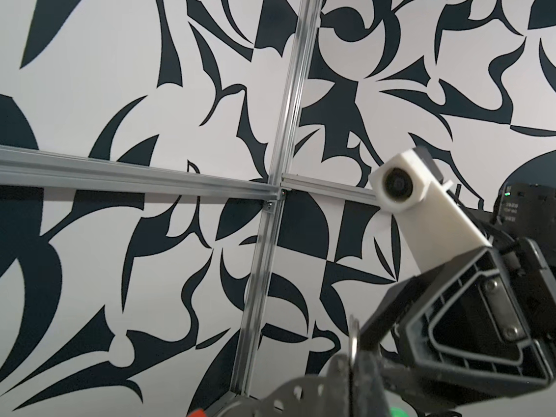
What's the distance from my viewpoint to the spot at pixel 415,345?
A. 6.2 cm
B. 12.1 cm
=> B. 12.1 cm
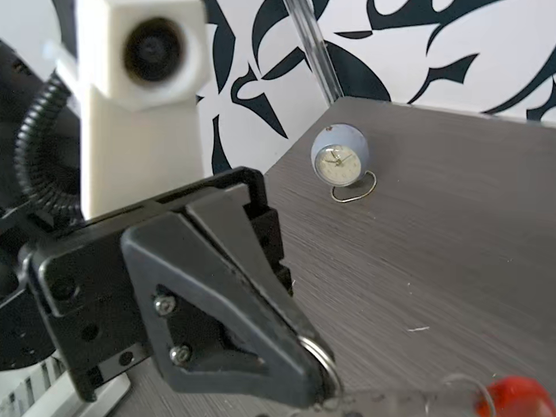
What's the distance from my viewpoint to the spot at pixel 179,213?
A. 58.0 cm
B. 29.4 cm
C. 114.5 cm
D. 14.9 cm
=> D. 14.9 cm
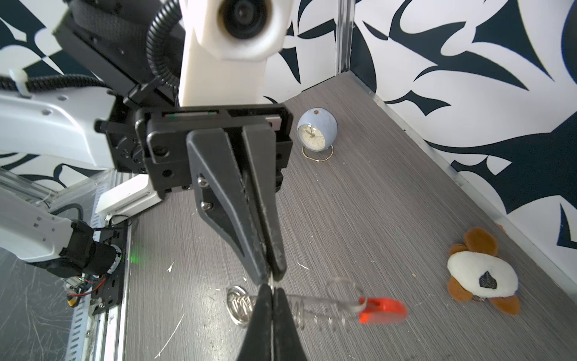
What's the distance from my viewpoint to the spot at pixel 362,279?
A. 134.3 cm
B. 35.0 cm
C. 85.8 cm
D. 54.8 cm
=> B. 35.0 cm
